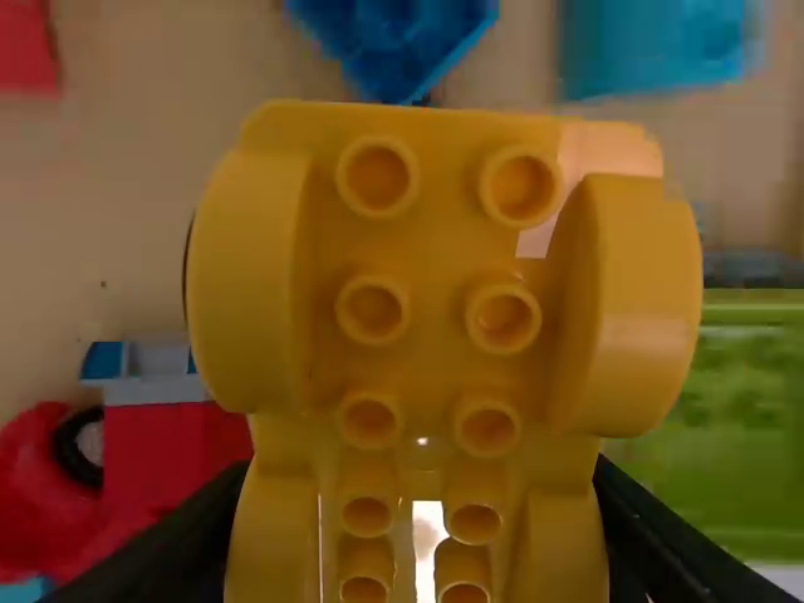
| measured fingertip distance to the large yellow block near (439,253) (metres) | 0.052 |
